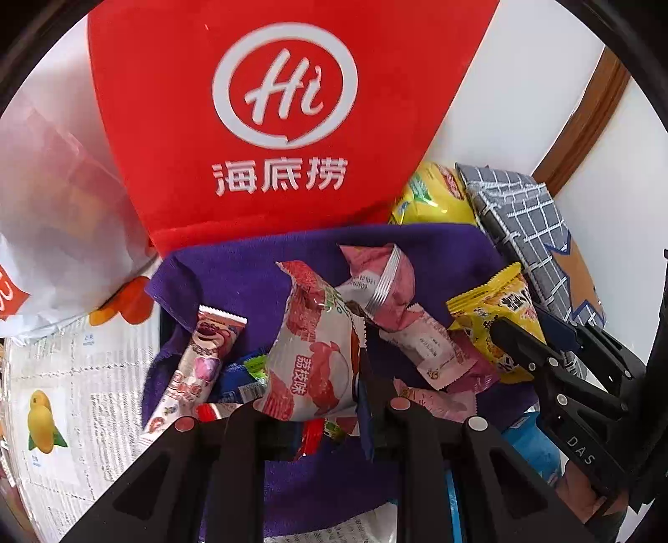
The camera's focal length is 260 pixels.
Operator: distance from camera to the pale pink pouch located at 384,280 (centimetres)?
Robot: 17.2 cm.
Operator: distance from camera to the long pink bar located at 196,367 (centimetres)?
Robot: 13.1 cm.
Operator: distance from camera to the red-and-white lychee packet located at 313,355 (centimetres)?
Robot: 7.5 cm.
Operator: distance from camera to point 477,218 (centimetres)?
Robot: 28.4 cm.
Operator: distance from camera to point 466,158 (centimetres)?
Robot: 32.6 cm.
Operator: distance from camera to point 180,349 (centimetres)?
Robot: 14.0 cm.
